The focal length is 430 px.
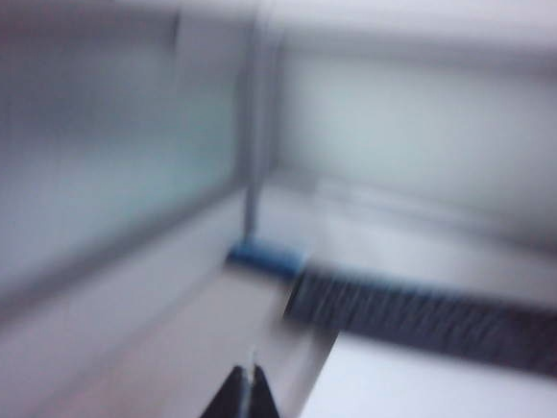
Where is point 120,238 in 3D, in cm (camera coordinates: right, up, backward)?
(-18.6, -3.5, -52.3)

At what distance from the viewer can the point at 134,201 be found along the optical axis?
0.531 meters

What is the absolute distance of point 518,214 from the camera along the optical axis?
633 millimetres

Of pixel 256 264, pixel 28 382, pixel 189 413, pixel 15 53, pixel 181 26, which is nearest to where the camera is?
pixel 15 53

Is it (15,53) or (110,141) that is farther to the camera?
(110,141)

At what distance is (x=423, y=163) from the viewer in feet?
2.157

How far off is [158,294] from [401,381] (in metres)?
0.340

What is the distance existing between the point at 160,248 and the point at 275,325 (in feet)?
0.652

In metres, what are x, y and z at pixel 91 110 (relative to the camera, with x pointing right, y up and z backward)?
(-0.184, 0.098, -0.437)

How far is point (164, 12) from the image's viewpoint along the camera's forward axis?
0.493 metres

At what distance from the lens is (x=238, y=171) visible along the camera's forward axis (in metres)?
0.747

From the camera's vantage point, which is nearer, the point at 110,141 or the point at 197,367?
the point at 110,141

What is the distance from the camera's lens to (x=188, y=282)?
0.682 m

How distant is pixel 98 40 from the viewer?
424 mm

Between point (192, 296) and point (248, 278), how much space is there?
0.343 feet

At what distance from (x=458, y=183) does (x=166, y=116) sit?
1.407 ft

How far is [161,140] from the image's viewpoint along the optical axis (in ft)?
1.807

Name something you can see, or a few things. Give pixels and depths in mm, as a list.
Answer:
- keyboard [428, 315]: 572 mm
